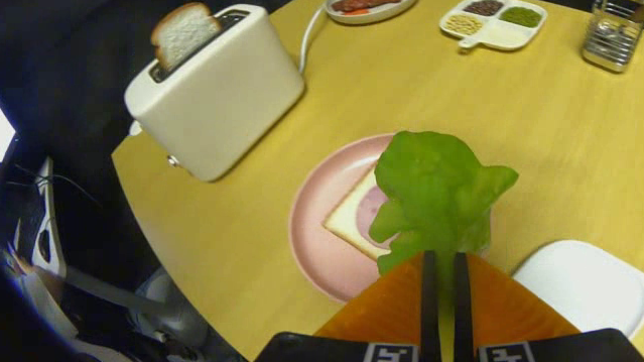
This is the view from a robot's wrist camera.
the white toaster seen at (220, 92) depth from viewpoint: 15.2 inches
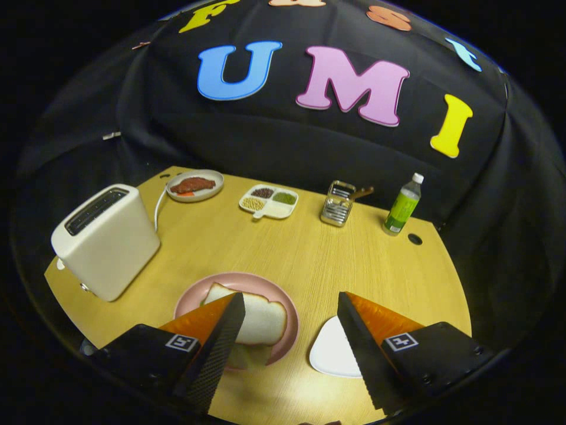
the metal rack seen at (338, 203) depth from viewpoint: 20.1 inches
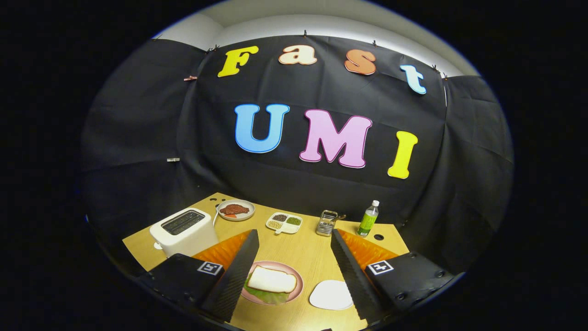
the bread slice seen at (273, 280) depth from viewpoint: 12.3 inches
